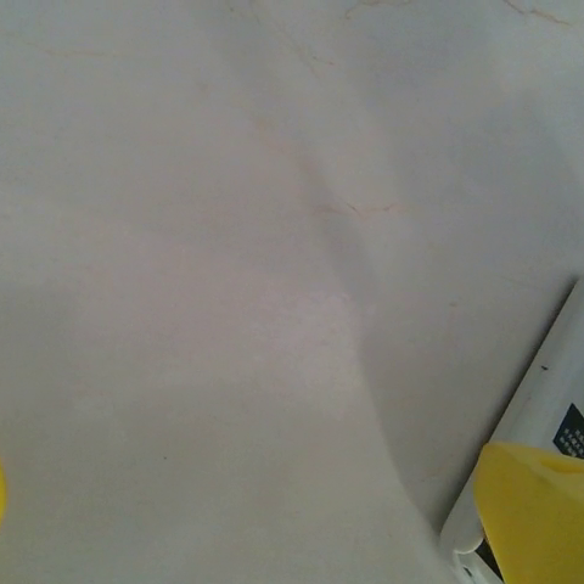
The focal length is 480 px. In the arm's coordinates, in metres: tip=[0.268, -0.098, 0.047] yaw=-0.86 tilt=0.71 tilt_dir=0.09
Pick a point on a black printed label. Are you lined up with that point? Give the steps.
Black printed label: pixel (577, 441)
Where the gripper would land if lowered straight down: (181, 440)
Offset right in the picture ~ 0.134 m
Offset up in the picture ~ -0.010 m
Picture right, in the arm's axes = (cos(yaw), sin(yaw)) = (cos(-0.86), sin(-0.86)) = (0.652, -0.758)
Picture up, in the arm's axes = (-sin(yaw), cos(yaw)) = (0.758, 0.652)
Move = offset right * picture right + offset up * picture up = 0.134 * (0.652, -0.758) + (-0.010) * (0.758, 0.652) = (0.080, -0.108) m
Goal = tip + move = (0.268, -0.098) + (0.080, -0.108) = (0.348, -0.206) m
Length of the move = sqrt(0.080**2 + (-0.108)**2) = 0.134 m
Lined up (within 0.02 m)? 0.134 >= 0.02, so no
